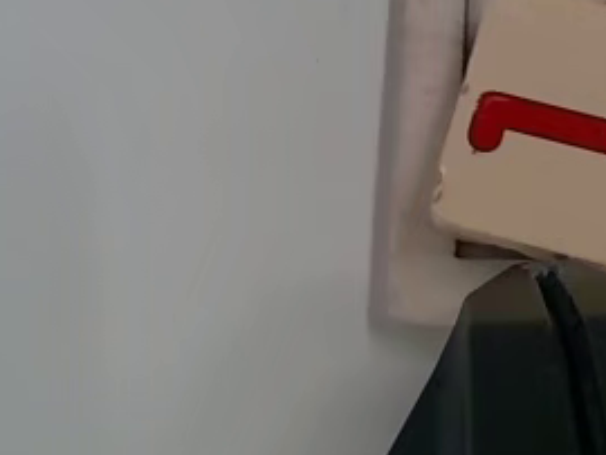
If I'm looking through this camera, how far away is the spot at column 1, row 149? Its depth is about 12.8 centimetres.
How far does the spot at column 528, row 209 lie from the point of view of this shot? It's about 10.6 centimetres away.
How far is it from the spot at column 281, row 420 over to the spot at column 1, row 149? Approximately 5.4 centimetres.
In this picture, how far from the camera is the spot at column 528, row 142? Approximately 10.7 centimetres.
